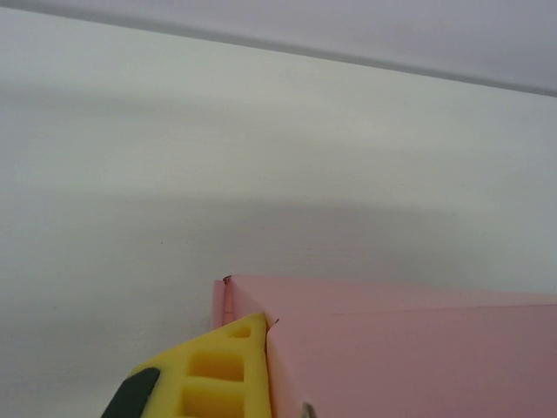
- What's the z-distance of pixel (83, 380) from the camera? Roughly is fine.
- about 16 cm
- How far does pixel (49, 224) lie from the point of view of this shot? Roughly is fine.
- about 20 cm
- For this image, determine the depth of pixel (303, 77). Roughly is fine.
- about 34 cm
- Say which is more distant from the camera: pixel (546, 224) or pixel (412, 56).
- pixel (412, 56)
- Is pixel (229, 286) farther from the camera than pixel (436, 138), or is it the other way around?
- pixel (436, 138)
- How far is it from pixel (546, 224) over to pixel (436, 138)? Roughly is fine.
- about 13 cm
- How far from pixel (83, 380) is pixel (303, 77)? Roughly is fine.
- about 30 cm
